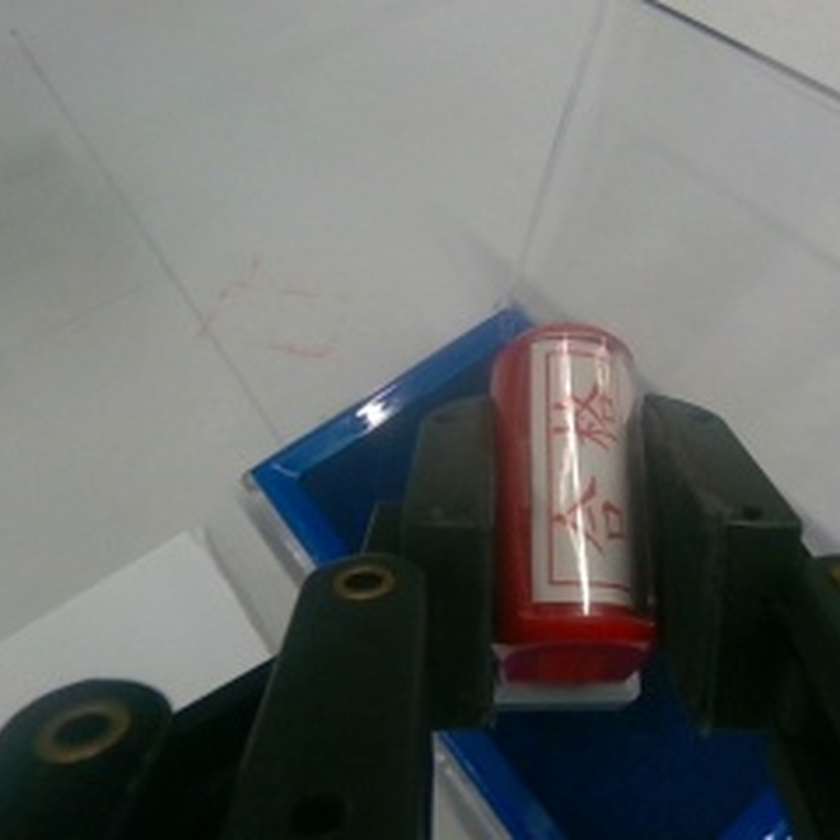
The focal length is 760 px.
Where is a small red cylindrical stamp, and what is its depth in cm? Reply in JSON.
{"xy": [575, 628], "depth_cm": 8.4}
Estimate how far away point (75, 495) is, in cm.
20.4
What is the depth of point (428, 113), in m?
0.291
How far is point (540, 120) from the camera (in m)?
0.286
